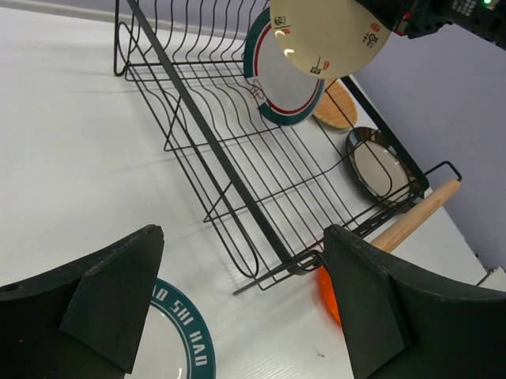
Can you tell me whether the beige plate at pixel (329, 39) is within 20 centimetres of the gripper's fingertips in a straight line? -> No.
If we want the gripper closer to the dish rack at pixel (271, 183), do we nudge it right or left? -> Right.
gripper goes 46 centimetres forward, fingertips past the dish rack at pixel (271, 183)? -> Yes.
